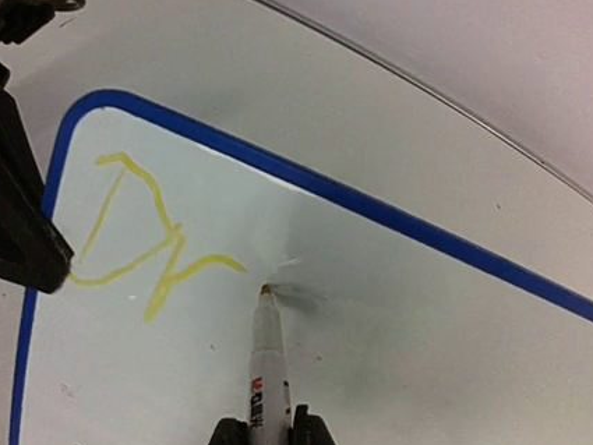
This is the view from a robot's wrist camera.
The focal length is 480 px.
Need depth of pixel column 454, row 327 from the camera. Use centimetres.
=> 14.6
Is it more than 8 centimetres from the camera to pixel column 327, row 222?
=> Yep.
Who's farther from the camera here, pixel column 549, row 193 or pixel column 4, row 375?
=> pixel column 549, row 193
How much depth separates pixel column 233, row 268 from pixel column 168, row 66? Use centimetres.
=> 29.8
Find the distance between pixel column 528, row 262 and the camera. Use centimetres.
=> 40.9
